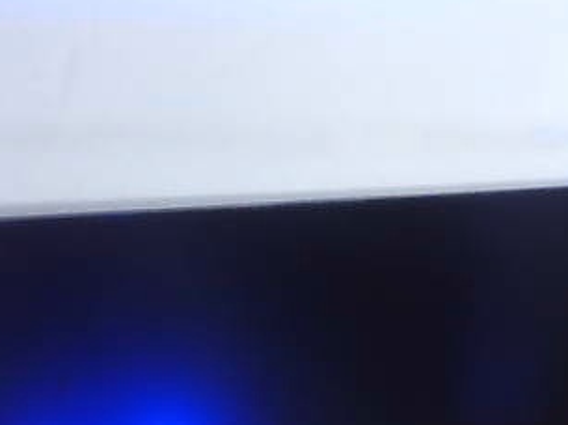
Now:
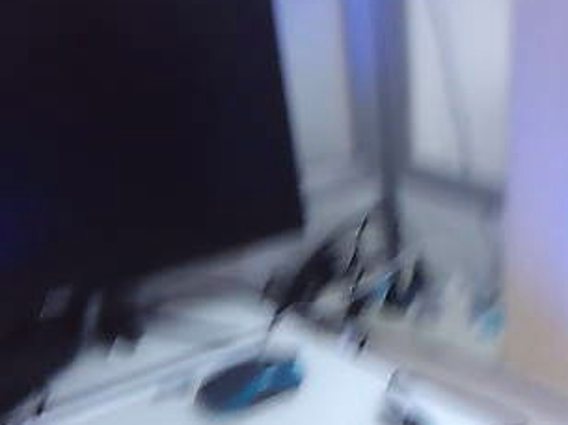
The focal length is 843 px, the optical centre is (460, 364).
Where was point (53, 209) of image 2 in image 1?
out of view
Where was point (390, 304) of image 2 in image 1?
out of view
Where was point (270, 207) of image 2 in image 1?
out of view
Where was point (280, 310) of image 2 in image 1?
out of view
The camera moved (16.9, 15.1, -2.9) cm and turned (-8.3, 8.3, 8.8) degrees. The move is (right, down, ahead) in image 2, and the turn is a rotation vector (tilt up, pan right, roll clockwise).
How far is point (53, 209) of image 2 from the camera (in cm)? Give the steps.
In image 1: out of view, so can't triangulate
Depth ≈ 72.7 cm
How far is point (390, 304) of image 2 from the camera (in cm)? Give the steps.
In image 1: out of view, so can't triangulate
Depth ≈ 101.8 cm
